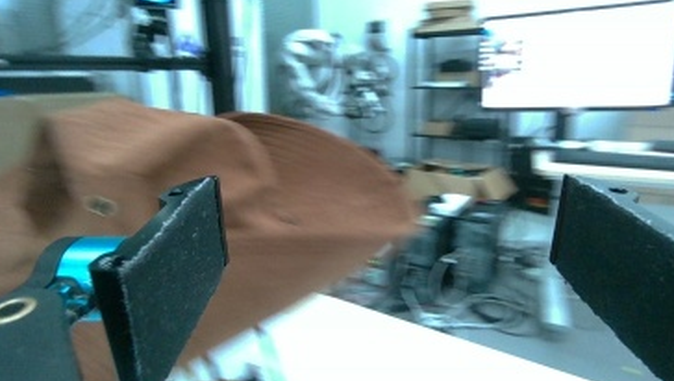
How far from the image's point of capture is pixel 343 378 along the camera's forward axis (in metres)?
0.423

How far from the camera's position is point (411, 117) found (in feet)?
11.436

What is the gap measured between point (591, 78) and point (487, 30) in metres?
0.430

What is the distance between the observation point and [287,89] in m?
2.962

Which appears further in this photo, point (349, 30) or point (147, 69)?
point (349, 30)

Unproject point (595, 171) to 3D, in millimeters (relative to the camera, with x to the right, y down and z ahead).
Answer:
(812, -61, 1238)

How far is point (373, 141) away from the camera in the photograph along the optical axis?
3.711m

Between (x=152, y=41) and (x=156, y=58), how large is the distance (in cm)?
4.9

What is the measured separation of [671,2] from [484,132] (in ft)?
5.790

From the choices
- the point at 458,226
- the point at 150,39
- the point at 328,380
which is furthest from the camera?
the point at 458,226

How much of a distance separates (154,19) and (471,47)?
2539 mm

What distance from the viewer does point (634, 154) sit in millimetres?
1264

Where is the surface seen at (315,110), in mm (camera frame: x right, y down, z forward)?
(-154, -593, 2952)

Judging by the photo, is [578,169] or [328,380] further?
[578,169]

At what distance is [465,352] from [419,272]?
1.274m

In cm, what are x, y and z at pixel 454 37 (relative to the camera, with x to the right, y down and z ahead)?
(93.5, -121.3, 313.8)

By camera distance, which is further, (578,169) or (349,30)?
(349,30)

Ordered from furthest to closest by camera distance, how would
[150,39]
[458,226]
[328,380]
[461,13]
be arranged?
[461,13], [458,226], [150,39], [328,380]

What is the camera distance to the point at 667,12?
1318 millimetres

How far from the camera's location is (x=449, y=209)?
1.777m

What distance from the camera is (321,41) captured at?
3005 millimetres

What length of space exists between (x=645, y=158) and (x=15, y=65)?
1.871 metres

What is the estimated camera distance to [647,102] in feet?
4.581
